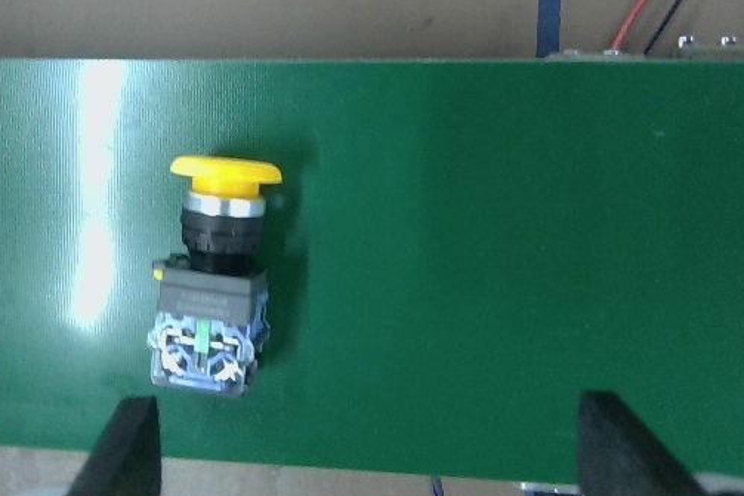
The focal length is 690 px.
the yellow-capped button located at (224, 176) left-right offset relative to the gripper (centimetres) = left 4.4
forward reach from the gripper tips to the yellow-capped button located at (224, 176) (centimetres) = 9.0
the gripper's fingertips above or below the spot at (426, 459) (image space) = above
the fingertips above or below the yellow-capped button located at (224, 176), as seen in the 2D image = below
